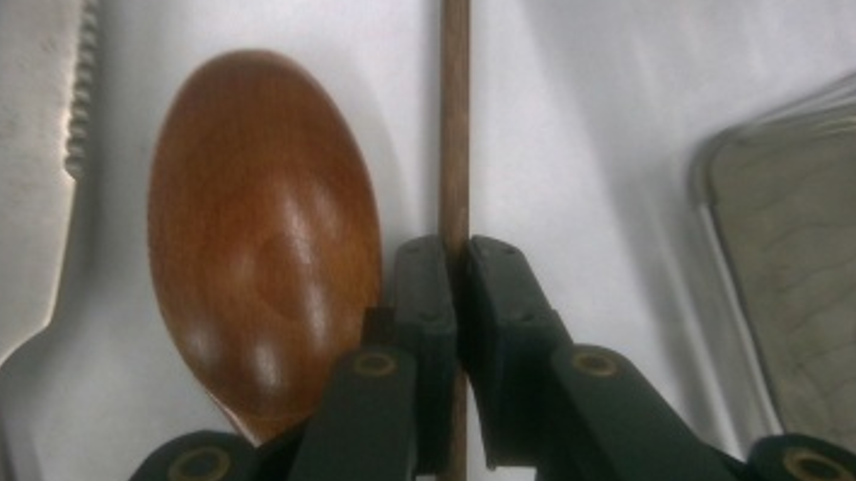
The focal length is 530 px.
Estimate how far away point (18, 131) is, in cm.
8.5
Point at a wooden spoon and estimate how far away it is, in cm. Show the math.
Location: (264, 233)
Edge pixels: (150, 267), (375, 222)
Size in pixels = sqrt((375 - 150)^2 + (267 - 222)^2) = 229 px
Real size ≈ 4.0 cm
Distance = focal length * real size / size in pixels = 530 * 4.0 / 229 = 9.3 cm
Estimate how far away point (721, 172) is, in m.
0.114
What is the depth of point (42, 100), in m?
0.085
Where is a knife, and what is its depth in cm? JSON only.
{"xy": [22, 153], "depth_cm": 8.5}
